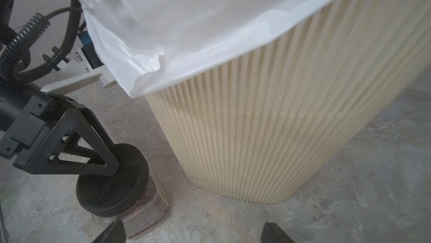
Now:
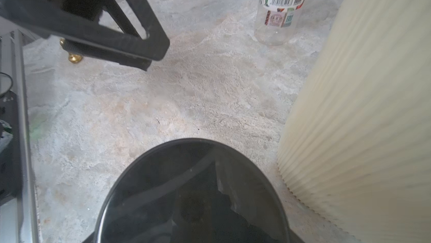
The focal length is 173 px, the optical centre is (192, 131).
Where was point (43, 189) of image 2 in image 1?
[17, 241]
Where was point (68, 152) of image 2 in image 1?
[36, 207]
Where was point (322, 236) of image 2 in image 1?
[211, 202]
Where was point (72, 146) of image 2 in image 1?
[40, 201]
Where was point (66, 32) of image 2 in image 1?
moved
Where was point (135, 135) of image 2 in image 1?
hidden
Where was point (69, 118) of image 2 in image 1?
[35, 182]
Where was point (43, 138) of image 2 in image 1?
[13, 203]
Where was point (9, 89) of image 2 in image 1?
out of view
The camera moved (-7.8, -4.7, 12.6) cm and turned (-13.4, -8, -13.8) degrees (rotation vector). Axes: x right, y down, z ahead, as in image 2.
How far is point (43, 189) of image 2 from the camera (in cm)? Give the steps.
Match in image 1: (17, 241)
Lens distortion: small, but non-square pixels can throw off triangulation
Depth ≈ 23.6 cm
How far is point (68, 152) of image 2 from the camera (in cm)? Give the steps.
Match in image 1: (36, 207)
Lens distortion: small, but non-square pixels can throw off triangulation
Depth ≈ 25.8 cm
